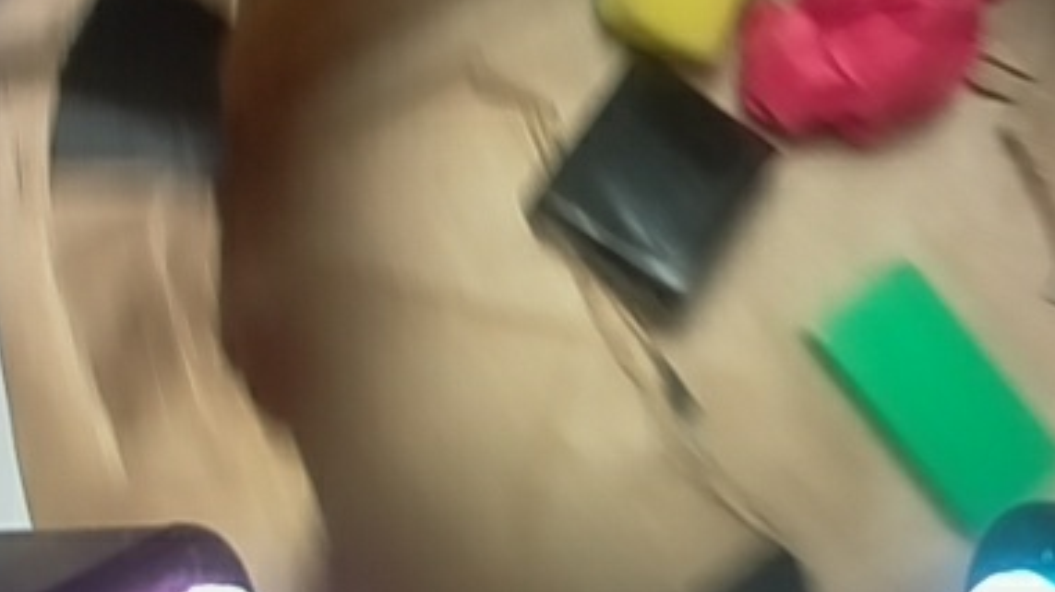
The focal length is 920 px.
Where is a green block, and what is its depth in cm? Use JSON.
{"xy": [906, 363], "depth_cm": 20.8}
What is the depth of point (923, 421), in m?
0.21
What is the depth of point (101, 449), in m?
0.12
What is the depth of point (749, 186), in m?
0.20
